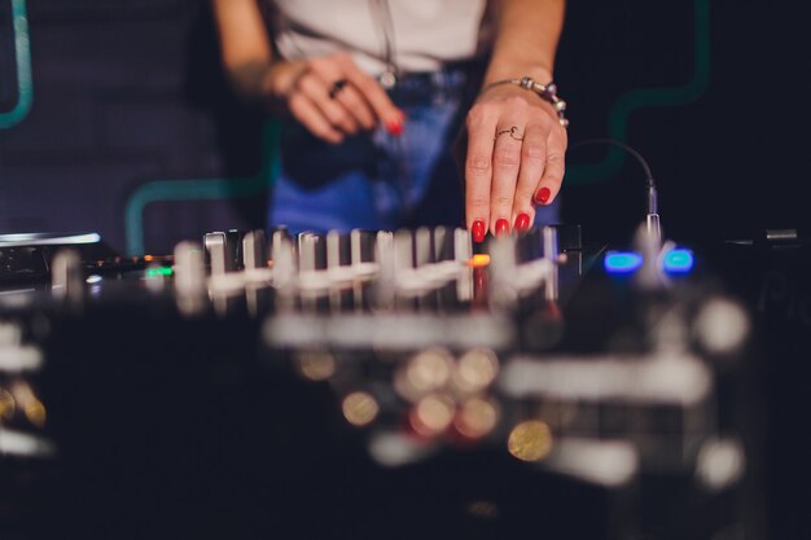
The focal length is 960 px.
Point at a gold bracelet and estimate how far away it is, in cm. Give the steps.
Pixel: (539, 91)
Endpoints: (496, 80), (565, 106)
Span in the image = √((565 − 496)² + (106 − 80)²) = 74 px
Physical span ≈ 6.3 cm
Depth = focal length × physical span ÷ span in the image = 960 × 6.3 ÷ 74 = 81.7 cm
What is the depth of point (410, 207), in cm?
101.2
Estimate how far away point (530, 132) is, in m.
0.759
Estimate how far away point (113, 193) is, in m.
1.174
